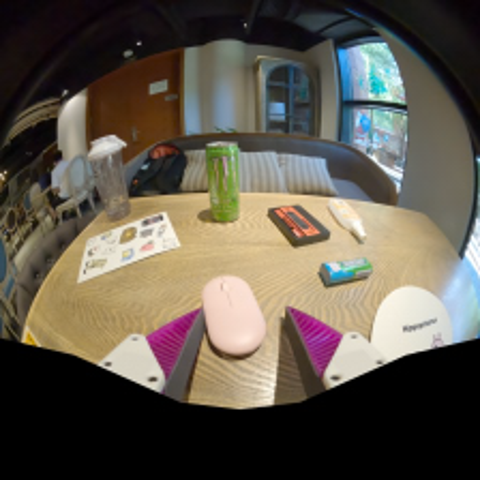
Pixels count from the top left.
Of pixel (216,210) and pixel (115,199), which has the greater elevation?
Pixel (115,199).
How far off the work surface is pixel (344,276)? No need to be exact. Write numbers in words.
Sixteen millimetres.
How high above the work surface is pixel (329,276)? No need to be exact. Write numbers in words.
Seventeen millimetres.
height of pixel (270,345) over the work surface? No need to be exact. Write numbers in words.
Zero millimetres.
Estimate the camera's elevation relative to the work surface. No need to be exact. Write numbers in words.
One hundred eighty-nine millimetres.
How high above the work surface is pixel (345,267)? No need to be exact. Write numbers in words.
Twenty-three millimetres.
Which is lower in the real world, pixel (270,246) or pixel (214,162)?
Pixel (270,246).
